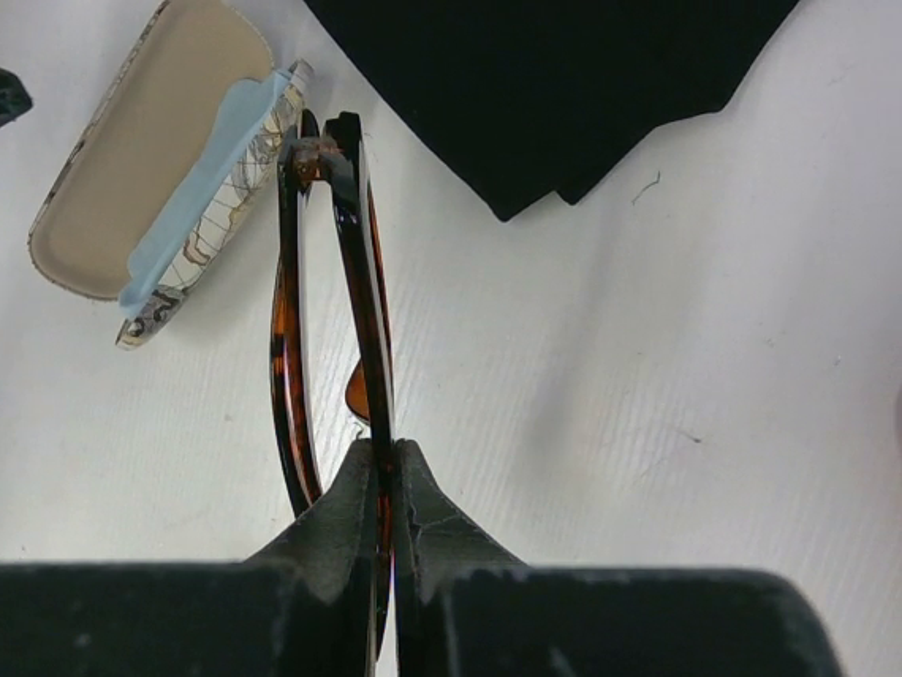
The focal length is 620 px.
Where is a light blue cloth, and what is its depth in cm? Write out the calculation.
Position in the image: (249, 102)
Edge pixels: (122, 309), (261, 82)
Size in the image = sqrt((261 - 122)**2 + (309 - 82)**2) = 266 px
Actual size ~ 13.0 cm
Distance = focal length * actual size / size in the image = 620 * 13.0 / 266 = 30.3 cm
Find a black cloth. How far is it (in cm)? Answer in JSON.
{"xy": [530, 94], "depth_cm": 25.8}
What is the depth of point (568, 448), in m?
0.281
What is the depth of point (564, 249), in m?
0.276
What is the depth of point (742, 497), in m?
0.263
